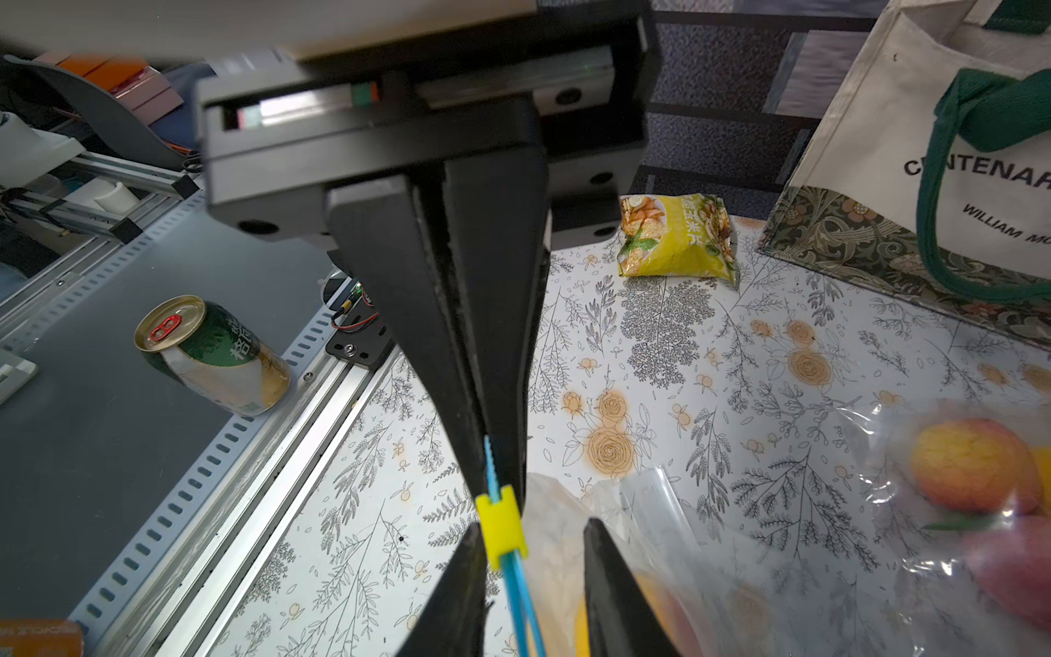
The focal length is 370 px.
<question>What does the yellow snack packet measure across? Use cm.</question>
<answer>Around 12.6 centimeters</answer>
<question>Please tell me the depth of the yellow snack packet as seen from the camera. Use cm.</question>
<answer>Around 41.9 centimeters</answer>
